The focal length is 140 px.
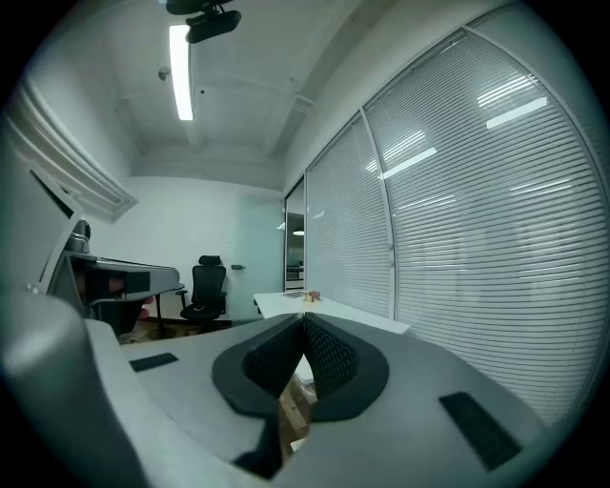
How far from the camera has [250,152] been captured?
267.2 centimetres

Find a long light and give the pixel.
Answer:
[179,71]

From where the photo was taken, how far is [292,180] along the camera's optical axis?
93.94 inches

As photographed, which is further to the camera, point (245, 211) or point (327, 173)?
point (245, 211)

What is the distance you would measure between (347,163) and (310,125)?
1.354 m

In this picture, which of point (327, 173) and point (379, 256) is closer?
point (379, 256)

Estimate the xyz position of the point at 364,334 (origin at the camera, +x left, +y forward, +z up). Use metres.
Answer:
(-0.034, 0.071, -0.052)

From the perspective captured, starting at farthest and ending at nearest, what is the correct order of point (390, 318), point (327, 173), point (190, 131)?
point (190, 131)
point (327, 173)
point (390, 318)

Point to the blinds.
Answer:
[458, 210]

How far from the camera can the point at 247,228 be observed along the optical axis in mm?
2399

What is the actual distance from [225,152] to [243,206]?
129.7cm

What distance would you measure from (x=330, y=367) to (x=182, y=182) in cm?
314.3

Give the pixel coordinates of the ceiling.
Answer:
(249, 86)

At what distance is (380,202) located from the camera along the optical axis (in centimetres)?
87.0

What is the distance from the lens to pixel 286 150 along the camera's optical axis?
2872 mm

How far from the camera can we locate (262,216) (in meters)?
2.560

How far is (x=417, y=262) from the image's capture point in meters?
0.626

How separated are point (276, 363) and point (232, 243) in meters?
2.491

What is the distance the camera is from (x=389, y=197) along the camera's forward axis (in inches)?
31.45

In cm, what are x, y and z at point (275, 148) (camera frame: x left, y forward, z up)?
(65.1, 277.9, 207.8)
